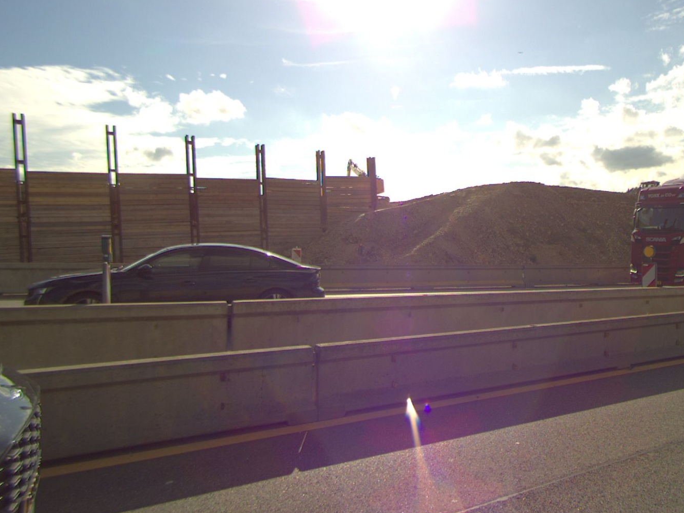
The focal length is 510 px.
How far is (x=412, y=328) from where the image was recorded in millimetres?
6719

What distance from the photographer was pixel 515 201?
27709 millimetres

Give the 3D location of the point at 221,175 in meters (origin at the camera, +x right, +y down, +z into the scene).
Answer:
(-5.54, -3.63, 24.53)

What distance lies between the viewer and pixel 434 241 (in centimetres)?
2211

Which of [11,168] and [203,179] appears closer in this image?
[11,168]

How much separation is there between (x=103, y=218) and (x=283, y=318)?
1891 cm

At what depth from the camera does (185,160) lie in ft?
78.8

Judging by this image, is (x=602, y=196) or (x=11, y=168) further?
(x=602, y=196)

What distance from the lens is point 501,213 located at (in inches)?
1030

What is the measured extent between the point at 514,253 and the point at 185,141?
52.6 feet

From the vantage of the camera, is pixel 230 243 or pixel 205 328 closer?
pixel 205 328

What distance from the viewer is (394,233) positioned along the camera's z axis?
22.9 m

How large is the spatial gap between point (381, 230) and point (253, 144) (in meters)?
7.68

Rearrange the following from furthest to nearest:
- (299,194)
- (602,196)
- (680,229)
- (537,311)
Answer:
(602,196), (299,194), (680,229), (537,311)

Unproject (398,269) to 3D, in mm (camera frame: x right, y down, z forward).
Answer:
(1868, 405, 16691)

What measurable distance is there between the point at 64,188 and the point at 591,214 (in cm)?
2713

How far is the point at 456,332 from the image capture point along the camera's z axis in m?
6.85

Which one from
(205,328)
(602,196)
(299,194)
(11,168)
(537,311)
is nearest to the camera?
(205,328)

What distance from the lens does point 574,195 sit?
31217 millimetres

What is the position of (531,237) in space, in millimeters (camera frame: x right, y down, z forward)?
(9474, -906, 24481)

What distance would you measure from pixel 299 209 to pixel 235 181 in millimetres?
3356

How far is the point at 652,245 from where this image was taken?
17542mm

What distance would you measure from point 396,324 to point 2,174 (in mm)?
20231
